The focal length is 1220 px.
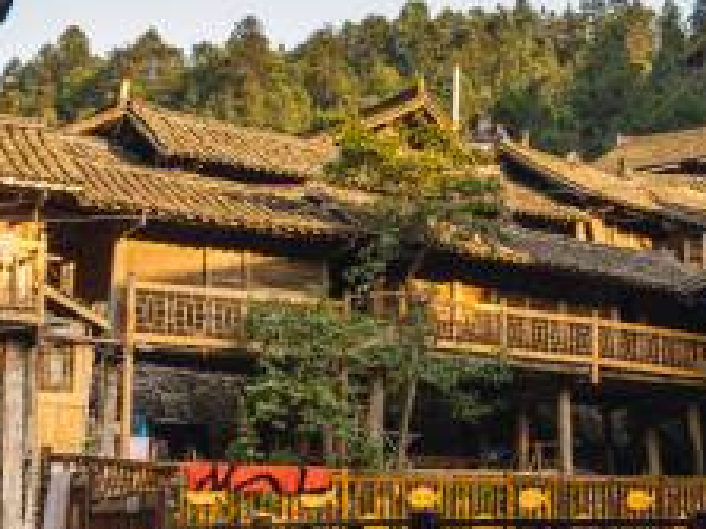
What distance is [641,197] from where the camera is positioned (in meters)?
38.7

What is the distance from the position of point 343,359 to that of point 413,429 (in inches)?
229

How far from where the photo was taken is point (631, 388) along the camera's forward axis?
1209 inches

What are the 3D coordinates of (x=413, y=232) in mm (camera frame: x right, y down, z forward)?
(1344, -665, 27185)

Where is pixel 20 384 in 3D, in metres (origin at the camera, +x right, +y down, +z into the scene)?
(-6.07, 2.23, 22.49)

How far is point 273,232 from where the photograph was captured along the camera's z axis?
26.9 metres

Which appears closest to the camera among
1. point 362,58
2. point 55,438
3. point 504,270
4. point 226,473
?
point 226,473

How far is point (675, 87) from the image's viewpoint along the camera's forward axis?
59940 mm

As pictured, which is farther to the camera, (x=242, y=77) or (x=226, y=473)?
(x=242, y=77)

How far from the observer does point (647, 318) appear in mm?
33588

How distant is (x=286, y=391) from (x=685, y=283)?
12.7m

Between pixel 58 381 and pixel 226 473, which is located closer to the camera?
pixel 226 473

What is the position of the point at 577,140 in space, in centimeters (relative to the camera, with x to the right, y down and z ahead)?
(1059, -571, 5799)

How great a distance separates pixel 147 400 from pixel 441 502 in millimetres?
9822

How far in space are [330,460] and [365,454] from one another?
0.72 meters

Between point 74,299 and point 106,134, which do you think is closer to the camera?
point 74,299

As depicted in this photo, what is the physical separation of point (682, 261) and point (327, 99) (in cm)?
2366

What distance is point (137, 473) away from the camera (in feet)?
48.9

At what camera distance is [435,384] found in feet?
84.1

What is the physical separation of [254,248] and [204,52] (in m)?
31.2

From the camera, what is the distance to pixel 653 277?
32.6m

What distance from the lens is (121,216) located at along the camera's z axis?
24.9 meters

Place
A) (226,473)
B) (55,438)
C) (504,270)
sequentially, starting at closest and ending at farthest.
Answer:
(226,473), (55,438), (504,270)
